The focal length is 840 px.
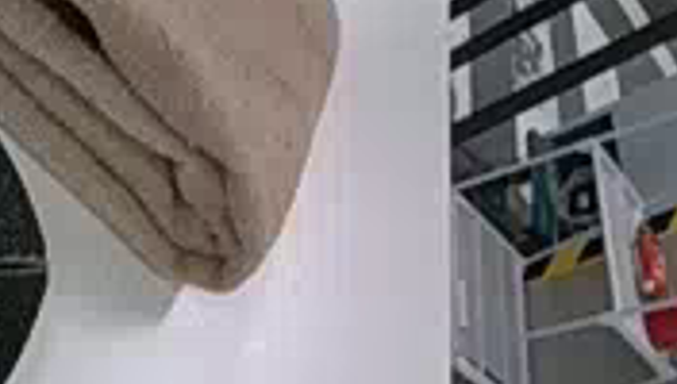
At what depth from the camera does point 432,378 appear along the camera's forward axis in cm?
42.6

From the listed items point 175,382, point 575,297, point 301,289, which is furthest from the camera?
point 575,297

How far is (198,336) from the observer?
0.31 m

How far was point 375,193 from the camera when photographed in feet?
1.50

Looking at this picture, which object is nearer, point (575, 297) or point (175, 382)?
point (175, 382)

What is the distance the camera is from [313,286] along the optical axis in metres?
0.38

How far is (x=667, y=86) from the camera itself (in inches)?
102.25

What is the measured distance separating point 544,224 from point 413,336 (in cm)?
226.9

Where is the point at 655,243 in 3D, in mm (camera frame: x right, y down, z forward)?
(769, 129, 2034)

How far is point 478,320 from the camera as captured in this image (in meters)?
2.17

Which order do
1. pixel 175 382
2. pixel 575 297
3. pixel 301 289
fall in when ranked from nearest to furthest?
pixel 175 382 → pixel 301 289 → pixel 575 297

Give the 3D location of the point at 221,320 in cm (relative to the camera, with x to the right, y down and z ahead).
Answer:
(-4.6, 5.1, 32.5)

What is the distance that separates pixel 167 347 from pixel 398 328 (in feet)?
0.50

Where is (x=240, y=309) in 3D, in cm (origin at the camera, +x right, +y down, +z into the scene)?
(-4.0, 4.8, 33.5)

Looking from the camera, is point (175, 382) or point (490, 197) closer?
point (175, 382)

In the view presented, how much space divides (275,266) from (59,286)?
112 mm

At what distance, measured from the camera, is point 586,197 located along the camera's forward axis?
258.9 centimetres

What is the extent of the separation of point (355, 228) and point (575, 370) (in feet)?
6.32

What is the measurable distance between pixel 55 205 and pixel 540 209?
2490mm

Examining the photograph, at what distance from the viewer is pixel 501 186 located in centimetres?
274.6

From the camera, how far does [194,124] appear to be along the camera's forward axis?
0.28 metres

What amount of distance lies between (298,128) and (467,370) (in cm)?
176.8
